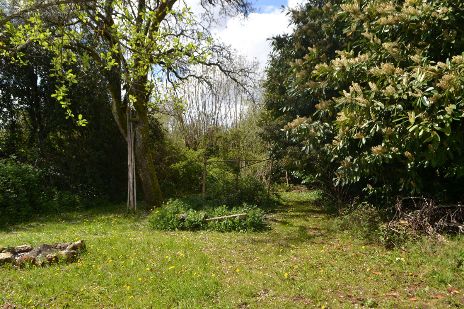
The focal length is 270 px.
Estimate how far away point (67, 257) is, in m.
3.711
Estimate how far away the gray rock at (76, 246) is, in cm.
399.2
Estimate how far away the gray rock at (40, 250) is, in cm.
382.7
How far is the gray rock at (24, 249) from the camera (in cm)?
394.1
